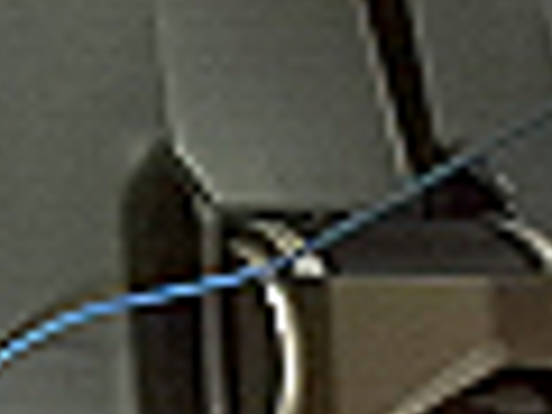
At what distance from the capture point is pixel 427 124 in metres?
0.586

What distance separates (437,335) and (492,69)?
0.315 m

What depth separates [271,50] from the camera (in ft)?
1.877

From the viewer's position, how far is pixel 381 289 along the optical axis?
1.218ft

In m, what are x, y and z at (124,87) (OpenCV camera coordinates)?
(-0.086, -0.068, 0.468)

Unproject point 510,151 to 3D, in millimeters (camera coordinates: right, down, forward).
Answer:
(154, -39, 616)

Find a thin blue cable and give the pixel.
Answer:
[133, 299]

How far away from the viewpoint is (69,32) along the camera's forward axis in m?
0.459

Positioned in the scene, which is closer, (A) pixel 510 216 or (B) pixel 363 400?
(B) pixel 363 400

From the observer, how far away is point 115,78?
466mm

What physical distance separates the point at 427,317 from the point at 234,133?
0.219m

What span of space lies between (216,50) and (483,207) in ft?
0.663

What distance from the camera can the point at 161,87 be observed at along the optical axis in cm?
48.0

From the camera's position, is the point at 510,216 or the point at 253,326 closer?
the point at 253,326

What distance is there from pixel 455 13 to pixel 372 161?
12.0cm

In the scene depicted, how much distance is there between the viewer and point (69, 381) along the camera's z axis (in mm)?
417

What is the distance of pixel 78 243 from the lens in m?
0.435

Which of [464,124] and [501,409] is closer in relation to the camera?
[501,409]
